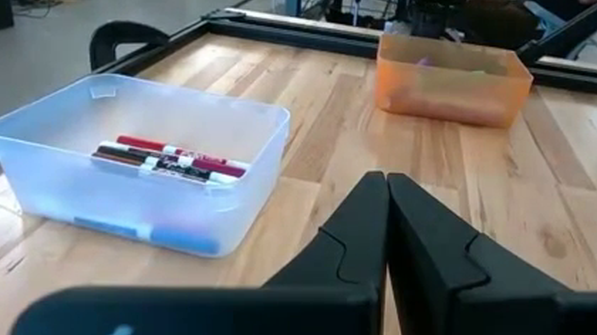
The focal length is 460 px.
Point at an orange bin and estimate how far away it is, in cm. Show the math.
Pixel: (447, 80)
Opposite edges: (376, 70), (528, 92)
Size in the image = sqrt((528 - 376)**2 + (92 - 70)**2) = 154 px
Actual size ~ 18.0 cm
Distance = focal length * actual size / size in the image = 460 * 18.0 / 154 = 53.8 cm
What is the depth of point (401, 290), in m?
0.087
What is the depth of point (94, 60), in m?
0.615
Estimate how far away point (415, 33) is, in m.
0.714
